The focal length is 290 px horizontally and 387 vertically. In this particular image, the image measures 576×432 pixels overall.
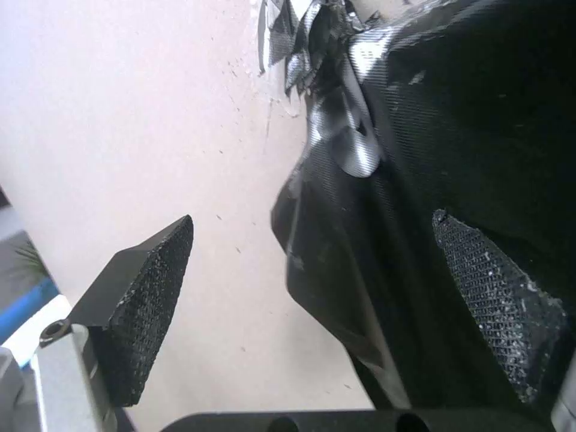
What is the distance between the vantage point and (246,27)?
25.5cm

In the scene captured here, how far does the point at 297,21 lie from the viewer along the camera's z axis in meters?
0.180

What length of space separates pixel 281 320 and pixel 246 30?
246 mm

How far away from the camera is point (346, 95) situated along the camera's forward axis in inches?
6.61

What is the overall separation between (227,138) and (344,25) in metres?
0.171

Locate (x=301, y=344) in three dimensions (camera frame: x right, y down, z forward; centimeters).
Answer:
(1.5, 11.7, 35.6)

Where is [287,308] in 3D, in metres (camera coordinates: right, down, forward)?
(-0.003, 0.082, 0.348)

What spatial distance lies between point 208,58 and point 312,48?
15.5cm

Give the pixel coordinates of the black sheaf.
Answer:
(450,149)

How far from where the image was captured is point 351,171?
0.549 feet

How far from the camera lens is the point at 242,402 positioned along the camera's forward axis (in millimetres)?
524

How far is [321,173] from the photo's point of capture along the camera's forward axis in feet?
0.578

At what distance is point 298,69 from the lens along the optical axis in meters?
0.187

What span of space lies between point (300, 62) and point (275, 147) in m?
0.100

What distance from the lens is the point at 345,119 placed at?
170 millimetres
